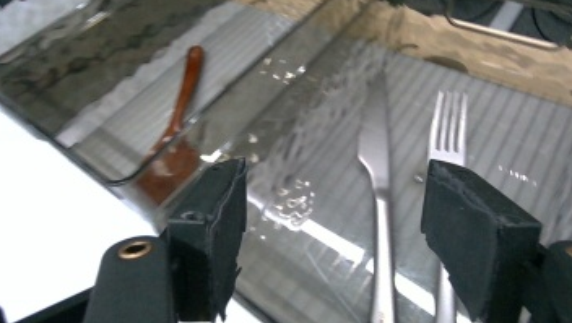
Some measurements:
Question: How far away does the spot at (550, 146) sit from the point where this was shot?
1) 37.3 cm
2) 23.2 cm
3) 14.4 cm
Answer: 2

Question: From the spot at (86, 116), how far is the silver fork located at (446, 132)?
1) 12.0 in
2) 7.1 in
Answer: 1

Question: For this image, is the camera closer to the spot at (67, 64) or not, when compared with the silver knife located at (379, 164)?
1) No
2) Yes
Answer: 1

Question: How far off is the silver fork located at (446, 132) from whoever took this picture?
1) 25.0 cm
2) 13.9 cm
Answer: 1

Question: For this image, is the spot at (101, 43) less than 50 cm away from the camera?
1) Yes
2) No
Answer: 1

